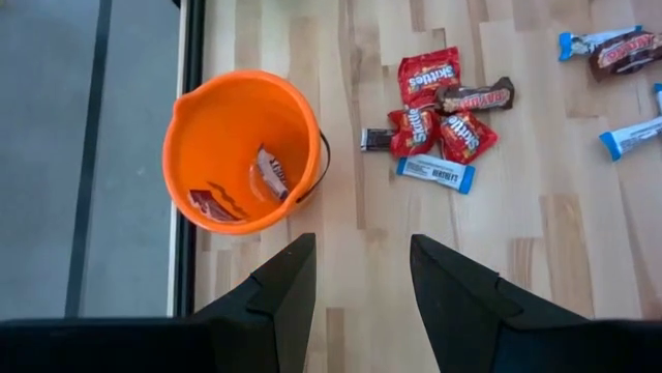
How far to the left or right of where the gripper is pointing is the dark brown candy bar located at <375, 136>? Answer in centimetres.
4.3 cm right.
Ignoring left-right and up-down, how far ahead of the fingers along the tool axis is the dark brown candy bar located at <375, 136>? Answer in centimetres.
About 34.0 cm.
